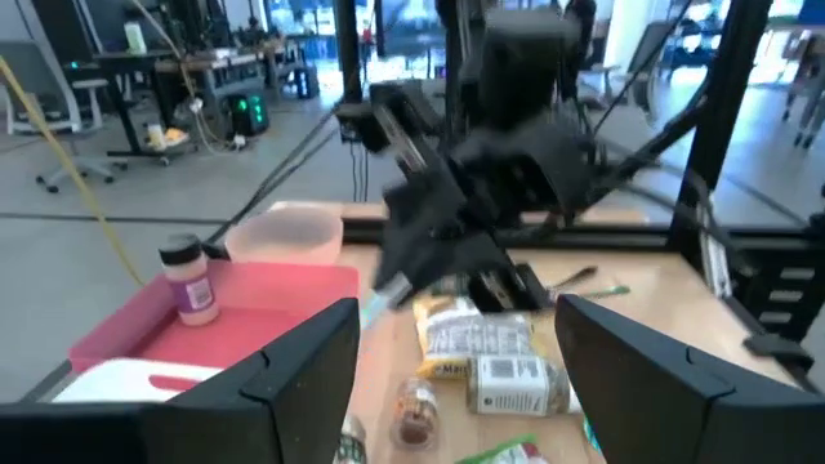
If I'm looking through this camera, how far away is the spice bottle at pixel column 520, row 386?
I'd estimate 15.1 inches.
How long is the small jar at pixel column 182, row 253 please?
That's around 4.6 inches.
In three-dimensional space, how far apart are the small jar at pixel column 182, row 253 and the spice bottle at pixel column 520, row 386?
Roughly 15.9 inches.
